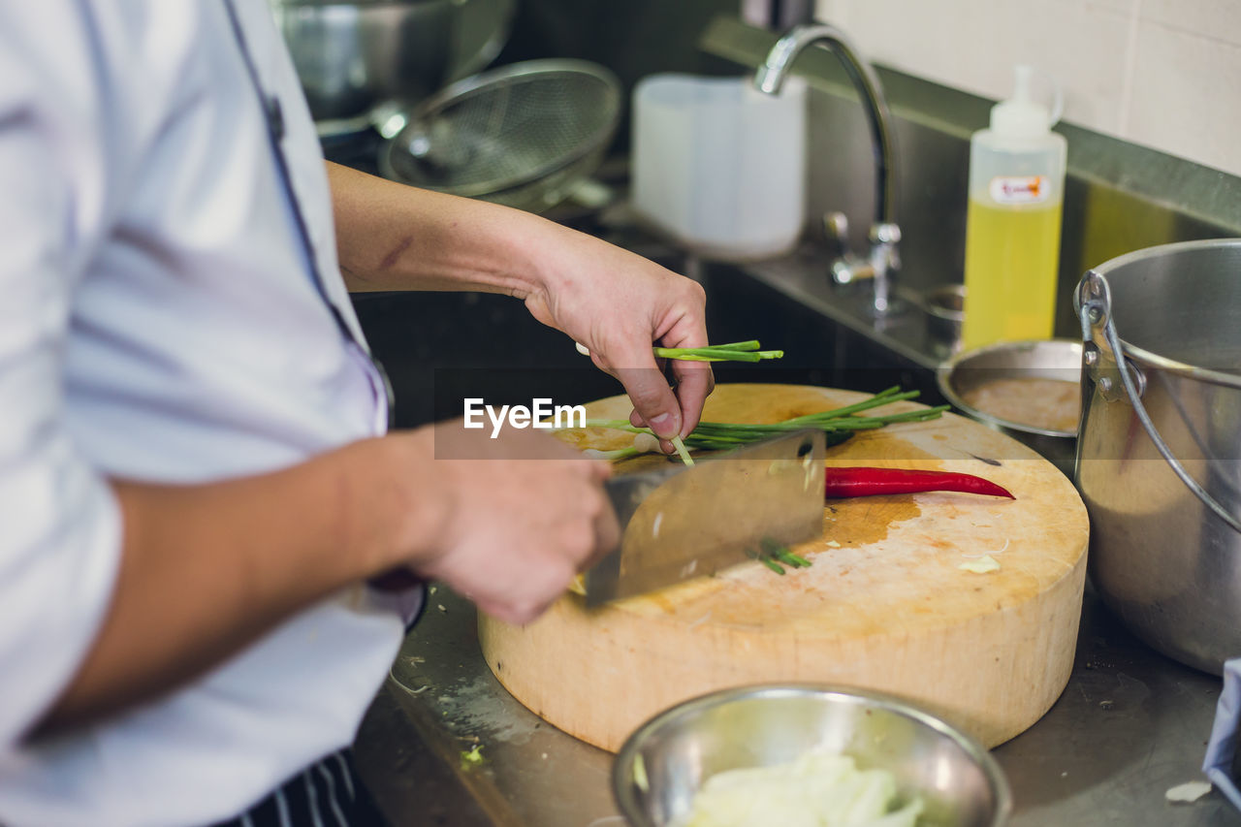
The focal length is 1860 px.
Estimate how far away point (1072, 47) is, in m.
1.586
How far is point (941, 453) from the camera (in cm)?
130.9
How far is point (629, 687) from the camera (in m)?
1.135
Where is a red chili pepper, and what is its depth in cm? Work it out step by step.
Pixel: (904, 482)
Endpoints: (827, 482), (1013, 496)
Span in pixels = sqrt((1013 - 827)^2 + (496 - 482)^2) = 187 px
True span: about 12.5 cm
Distance = focal length * true span / span in pixels = 1860 * 12.5 / 187 = 124.3 cm
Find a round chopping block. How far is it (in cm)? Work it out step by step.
Pixel: (842, 598)
Endpoints: (484, 653), (1085, 544)
Span in pixels = sqrt((1085 - 484)^2 + (653 - 544)^2) = 611 px
True span: about 37.6 cm
Distance = focal length * true span / span in pixels = 1860 * 37.6 / 611 = 114.5 cm
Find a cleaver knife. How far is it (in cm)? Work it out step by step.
Pixel: (709, 514)
Endpoints: (588, 571), (820, 464)
Span in pixels = sqrt((820 - 588)^2 + (571 - 464)^2) = 255 px
True span: about 15.8 cm
Distance = focal length * true span / span in pixels = 1860 * 15.8 / 255 = 115.2 cm
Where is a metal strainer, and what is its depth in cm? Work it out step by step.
Pixel: (509, 134)
Endpoints: (380, 167), (619, 107)
Span in pixels = sqrt((619 - 380)^2 + (167 - 107)^2) = 246 px
True span: about 26.7 cm
Distance = focal length * true span / span in pixels = 1860 * 26.7 / 246 = 201.9 cm
